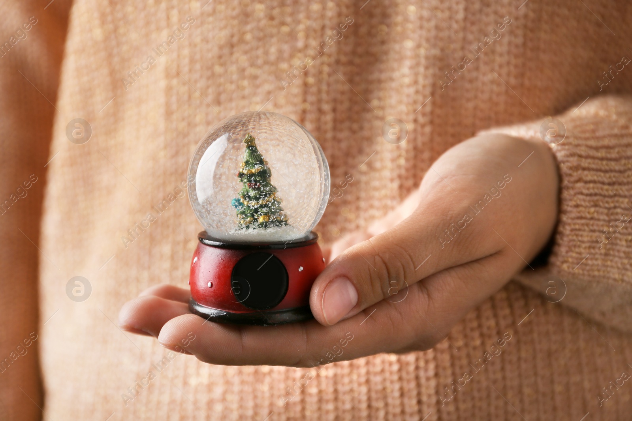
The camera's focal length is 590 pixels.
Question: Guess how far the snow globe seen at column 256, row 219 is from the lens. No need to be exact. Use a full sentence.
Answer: Relative to the camera, the snow globe seen at column 256, row 219 sits at a depth of 18 cm.

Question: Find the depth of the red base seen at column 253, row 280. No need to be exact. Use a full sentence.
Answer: The red base seen at column 253, row 280 is at a depth of 18 cm.

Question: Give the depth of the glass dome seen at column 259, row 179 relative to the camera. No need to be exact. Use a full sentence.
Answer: The glass dome seen at column 259, row 179 sits 18 cm from the camera.

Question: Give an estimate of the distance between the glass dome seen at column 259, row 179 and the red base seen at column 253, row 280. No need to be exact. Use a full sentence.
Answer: The actual distance between the glass dome seen at column 259, row 179 and the red base seen at column 253, row 280 is close to 3 cm.

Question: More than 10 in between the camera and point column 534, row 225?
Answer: No

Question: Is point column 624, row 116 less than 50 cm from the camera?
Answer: Yes

